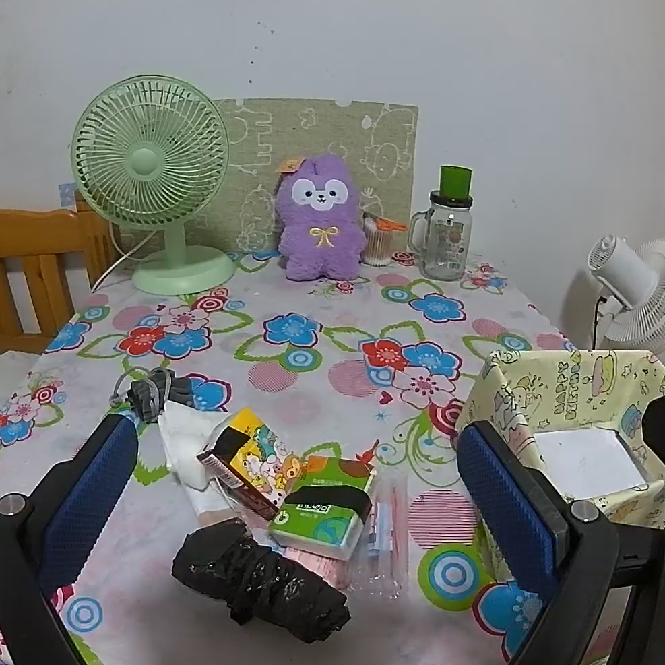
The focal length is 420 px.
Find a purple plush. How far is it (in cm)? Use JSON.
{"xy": [323, 241], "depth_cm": 63.9}
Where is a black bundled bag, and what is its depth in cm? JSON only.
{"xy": [222, 560], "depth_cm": 20.7}
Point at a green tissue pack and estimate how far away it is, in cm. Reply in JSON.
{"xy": [319, 517], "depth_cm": 23.8}
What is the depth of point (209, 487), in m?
0.286
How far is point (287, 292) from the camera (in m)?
0.621
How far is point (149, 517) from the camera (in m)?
0.273
